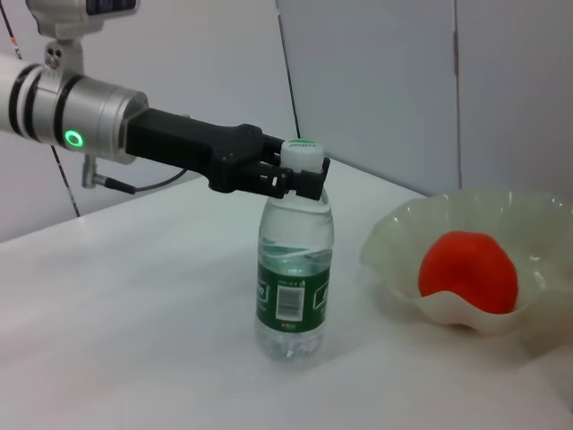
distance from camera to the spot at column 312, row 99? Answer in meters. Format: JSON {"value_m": 0.911}
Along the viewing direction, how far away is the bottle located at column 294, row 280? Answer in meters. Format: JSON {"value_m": 0.427}
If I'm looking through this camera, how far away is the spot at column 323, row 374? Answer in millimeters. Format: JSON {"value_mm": 452}
